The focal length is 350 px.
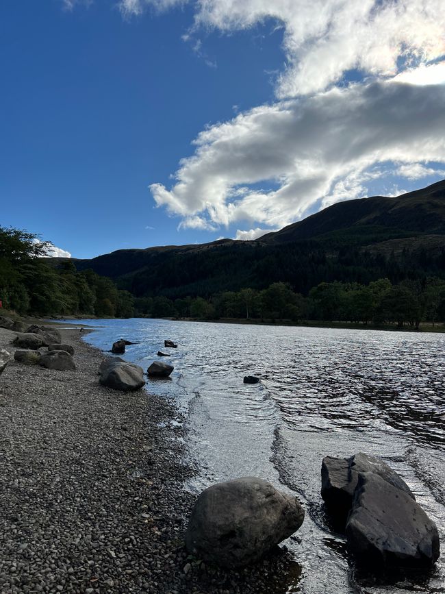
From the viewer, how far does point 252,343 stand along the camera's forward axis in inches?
2386

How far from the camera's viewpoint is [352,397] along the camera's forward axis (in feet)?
73.5

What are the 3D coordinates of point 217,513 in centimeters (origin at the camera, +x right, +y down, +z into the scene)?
(-10, 418, 670)

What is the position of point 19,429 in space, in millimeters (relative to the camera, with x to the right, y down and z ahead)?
(-6748, 4393, 11523)

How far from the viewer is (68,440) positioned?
11.4 metres

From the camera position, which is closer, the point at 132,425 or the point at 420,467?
the point at 420,467

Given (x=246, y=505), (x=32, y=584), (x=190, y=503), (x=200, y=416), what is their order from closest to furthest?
1. (x=32, y=584)
2. (x=246, y=505)
3. (x=190, y=503)
4. (x=200, y=416)

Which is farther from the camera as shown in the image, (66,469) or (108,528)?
(66,469)

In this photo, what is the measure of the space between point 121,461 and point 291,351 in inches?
1587

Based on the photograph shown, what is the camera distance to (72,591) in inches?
210

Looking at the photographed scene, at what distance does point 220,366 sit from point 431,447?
2183 cm

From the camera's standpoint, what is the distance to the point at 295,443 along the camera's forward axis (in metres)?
13.8

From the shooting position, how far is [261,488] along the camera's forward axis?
7250 mm

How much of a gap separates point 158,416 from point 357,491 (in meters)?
10.3

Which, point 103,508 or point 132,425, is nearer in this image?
point 103,508

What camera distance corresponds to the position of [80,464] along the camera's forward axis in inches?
384

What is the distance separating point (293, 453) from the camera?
41.8ft

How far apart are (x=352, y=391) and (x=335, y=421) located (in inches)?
307

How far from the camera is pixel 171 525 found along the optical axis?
296 inches

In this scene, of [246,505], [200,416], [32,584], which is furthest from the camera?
[200,416]

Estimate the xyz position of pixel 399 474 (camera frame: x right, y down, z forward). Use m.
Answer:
(5.67, 5.68, 11.10)

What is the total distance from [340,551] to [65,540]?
18.1 feet

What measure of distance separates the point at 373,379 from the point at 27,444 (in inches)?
1009
